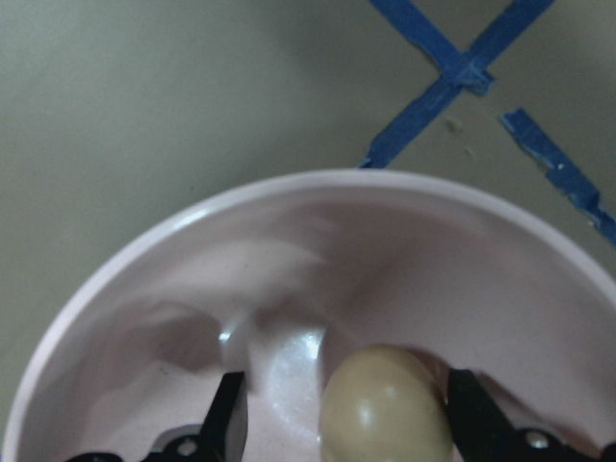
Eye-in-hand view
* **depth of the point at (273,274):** 154 mm
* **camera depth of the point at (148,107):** 163 mm
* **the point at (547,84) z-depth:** 156 mm
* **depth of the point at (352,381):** 144 mm
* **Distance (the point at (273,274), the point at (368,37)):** 90 mm
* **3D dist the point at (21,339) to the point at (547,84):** 219 mm
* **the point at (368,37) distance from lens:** 157 mm
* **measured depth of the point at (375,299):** 158 mm
